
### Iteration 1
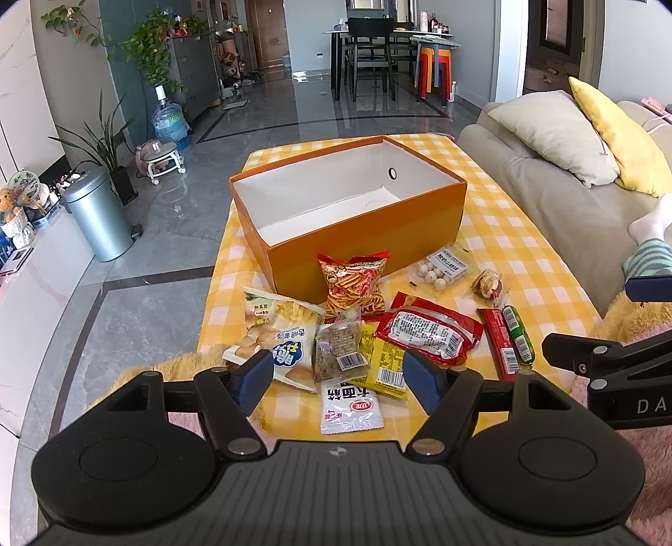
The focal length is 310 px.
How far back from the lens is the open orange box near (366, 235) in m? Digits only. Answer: 0.368
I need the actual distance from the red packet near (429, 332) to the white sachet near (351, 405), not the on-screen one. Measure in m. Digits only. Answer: 0.115

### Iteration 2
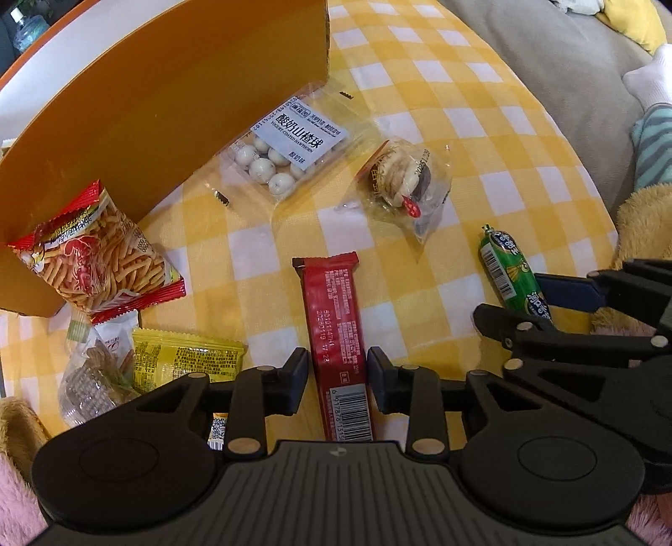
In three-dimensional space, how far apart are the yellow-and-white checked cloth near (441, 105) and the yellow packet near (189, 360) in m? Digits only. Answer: 0.242
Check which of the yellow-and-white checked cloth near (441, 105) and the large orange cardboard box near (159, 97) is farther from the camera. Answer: yellow-and-white checked cloth
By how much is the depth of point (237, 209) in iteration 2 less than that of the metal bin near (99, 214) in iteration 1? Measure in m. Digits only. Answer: 0.850
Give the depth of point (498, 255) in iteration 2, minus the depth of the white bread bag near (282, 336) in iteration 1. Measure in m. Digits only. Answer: -0.169
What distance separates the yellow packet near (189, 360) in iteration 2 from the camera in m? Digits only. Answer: 0.150
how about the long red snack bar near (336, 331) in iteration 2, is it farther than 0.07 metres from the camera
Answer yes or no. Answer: yes
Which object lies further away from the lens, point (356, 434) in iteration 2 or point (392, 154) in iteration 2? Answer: point (392, 154) in iteration 2
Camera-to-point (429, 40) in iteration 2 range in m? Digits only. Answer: 0.226
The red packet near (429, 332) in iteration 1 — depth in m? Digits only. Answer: 0.331
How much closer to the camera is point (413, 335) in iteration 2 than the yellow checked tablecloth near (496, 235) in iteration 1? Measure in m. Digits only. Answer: 0.316
